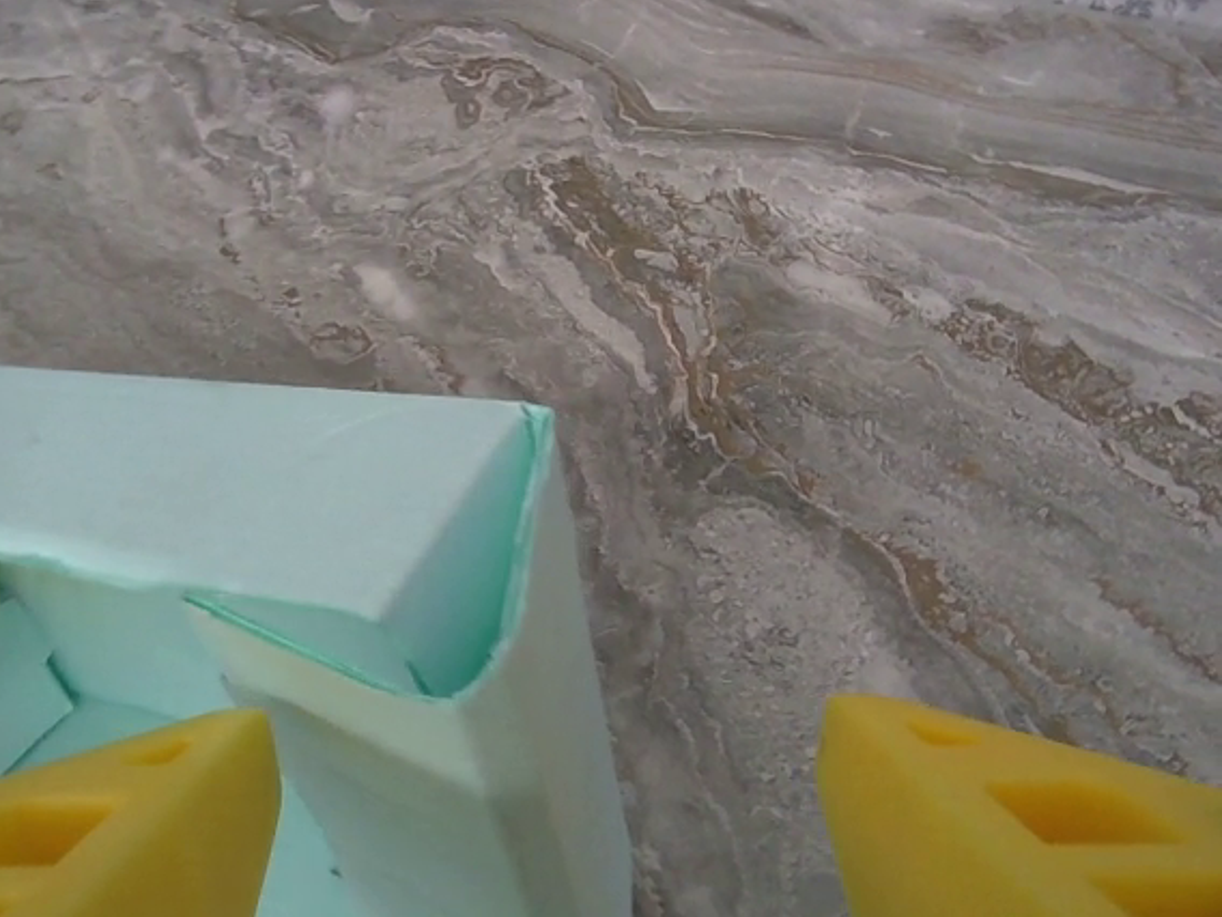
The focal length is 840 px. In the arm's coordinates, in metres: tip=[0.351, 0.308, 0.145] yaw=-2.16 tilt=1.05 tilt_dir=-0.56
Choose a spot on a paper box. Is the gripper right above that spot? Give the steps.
Paper box: at (349, 562)
Spot straight below the gripper: (573, 881)
Offset right in the image ~ -0.019 m
Offset up in the image ~ 0.012 m
Image right, in the arm's axes = (cos(yaw), sin(yaw)) = (cos(-2.16), sin(-2.16)) = (-0.556, -0.831)
Image up, in the arm's axes = (-sin(yaw), cos(yaw)) = (0.831, -0.556)
Move = offset right * image right + offset up * image up = -0.019 * (-0.556, -0.831) + 0.012 * (0.831, -0.556) = (0.021, 0.009) m
Goal = tip + move = (0.351, 0.308) + (0.021, 0.009) = (0.372, 0.317) m
Length of the move = sqrt(0.021**2 + 0.009**2) = 0.023 m
Lined up (within 0.02 m)? 0.023 >= 0.02, so no
